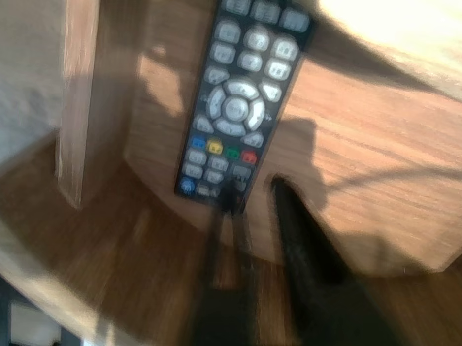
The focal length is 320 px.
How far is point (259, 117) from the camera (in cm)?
17.3
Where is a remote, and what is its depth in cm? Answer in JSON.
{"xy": [261, 27], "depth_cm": 15.1}
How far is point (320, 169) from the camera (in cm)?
19.9
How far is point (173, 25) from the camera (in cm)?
16.9
